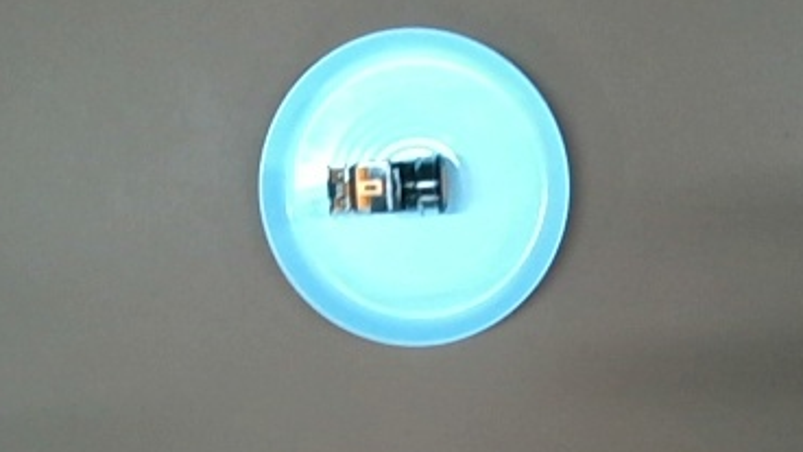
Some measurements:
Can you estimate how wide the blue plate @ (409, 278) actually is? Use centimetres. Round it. About 18 cm
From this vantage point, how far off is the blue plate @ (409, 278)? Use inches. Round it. About 20 in
